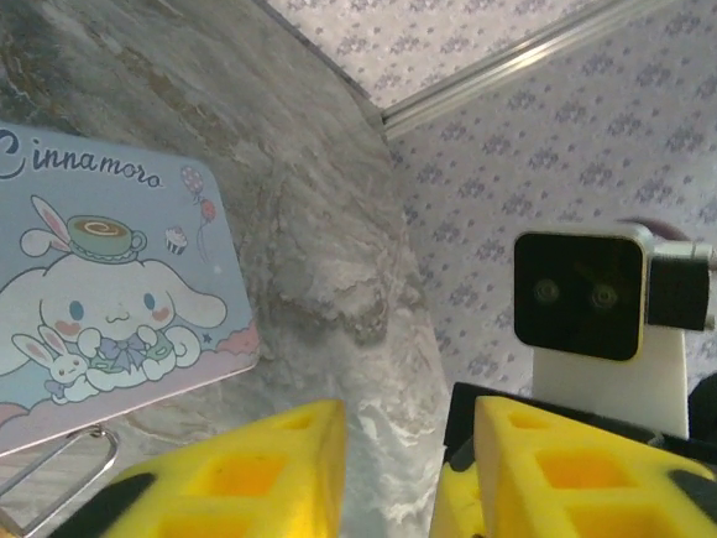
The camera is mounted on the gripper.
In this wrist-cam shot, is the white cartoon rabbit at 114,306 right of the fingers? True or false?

false

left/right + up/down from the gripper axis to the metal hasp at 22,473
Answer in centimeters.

left 17.7, down 12.0

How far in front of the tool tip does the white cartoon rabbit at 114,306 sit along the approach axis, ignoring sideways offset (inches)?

4.4

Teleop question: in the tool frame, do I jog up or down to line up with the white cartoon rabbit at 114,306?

down

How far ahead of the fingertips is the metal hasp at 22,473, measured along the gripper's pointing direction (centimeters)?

8.3

